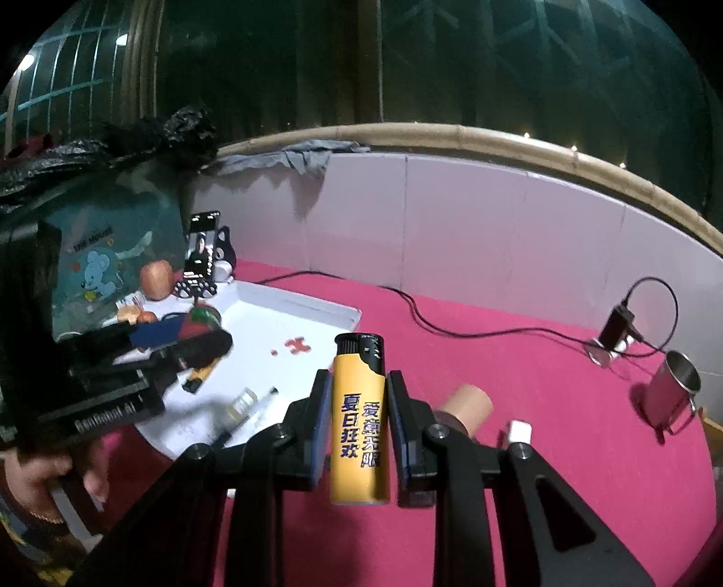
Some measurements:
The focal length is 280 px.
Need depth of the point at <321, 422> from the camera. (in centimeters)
8.5 cm
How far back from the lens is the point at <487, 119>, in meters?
0.443 m
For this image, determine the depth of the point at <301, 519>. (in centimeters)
19.7 cm
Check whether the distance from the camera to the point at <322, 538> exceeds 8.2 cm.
yes
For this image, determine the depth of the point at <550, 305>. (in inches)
16.6 in
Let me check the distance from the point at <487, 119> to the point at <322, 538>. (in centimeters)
72.0 cm
